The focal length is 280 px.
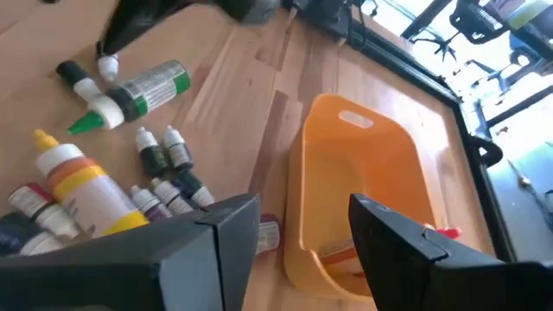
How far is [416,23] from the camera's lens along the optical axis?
226.9 centimetres

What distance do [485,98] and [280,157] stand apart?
368.3cm

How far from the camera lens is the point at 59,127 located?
0.788 ft

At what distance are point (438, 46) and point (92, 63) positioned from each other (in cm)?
345.2

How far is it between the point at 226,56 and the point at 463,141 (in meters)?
0.497

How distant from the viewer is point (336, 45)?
1.741 ft

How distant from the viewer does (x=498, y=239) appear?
44.5 centimetres

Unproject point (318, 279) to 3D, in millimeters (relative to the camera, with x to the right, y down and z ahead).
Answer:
(27, 93, 211)

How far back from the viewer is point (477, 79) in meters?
3.294

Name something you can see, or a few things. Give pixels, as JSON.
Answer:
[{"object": "tray", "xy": [371, 194]}]

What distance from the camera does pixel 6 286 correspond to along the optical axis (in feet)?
0.118

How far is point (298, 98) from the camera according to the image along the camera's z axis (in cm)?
40.4

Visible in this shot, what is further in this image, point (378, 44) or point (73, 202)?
point (378, 44)

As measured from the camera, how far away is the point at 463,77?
3213mm

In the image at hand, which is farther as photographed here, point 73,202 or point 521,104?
point 521,104

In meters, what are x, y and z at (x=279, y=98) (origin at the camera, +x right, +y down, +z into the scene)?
(-0.004, -0.079, 0.387)

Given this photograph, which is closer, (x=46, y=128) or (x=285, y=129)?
(x=46, y=128)

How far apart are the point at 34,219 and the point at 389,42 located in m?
0.642
